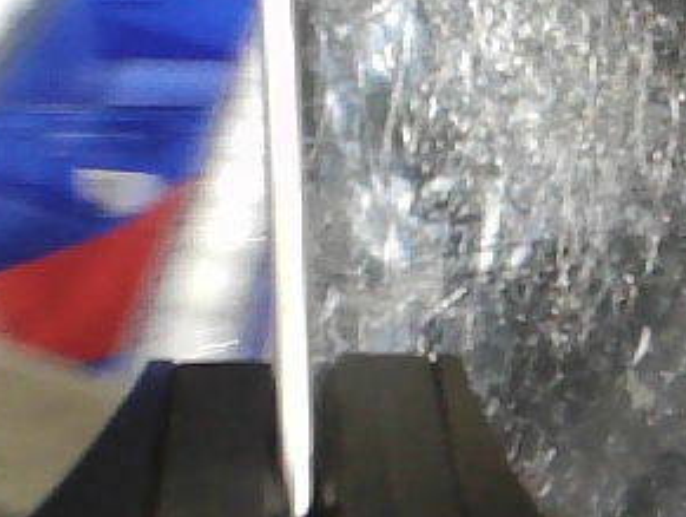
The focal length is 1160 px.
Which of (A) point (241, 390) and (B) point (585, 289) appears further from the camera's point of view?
(B) point (585, 289)

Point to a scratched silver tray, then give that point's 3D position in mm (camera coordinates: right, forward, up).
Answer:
(618, 123), at (42, 181, 21)

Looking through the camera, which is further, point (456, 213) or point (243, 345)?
point (243, 345)

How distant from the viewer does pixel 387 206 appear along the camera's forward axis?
16.8cm

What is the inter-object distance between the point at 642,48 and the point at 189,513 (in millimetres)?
126

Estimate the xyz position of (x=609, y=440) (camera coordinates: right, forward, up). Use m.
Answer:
(0.036, 0.166, -0.024)

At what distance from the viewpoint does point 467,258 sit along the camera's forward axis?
0.168 m

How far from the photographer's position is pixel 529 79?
0.178 m

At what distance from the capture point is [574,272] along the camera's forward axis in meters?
0.172

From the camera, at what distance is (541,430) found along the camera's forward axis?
0.161 m

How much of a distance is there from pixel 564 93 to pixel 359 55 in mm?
33

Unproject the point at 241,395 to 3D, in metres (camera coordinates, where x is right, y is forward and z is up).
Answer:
(-0.009, 0.107, -0.012)

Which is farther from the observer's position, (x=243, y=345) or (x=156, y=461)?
(x=243, y=345)

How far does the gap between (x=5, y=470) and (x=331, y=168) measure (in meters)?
0.229

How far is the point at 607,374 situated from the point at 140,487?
9.5cm

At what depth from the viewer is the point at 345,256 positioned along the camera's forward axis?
0.543 feet

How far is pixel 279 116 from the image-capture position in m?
0.129

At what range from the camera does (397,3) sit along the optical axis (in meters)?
0.177
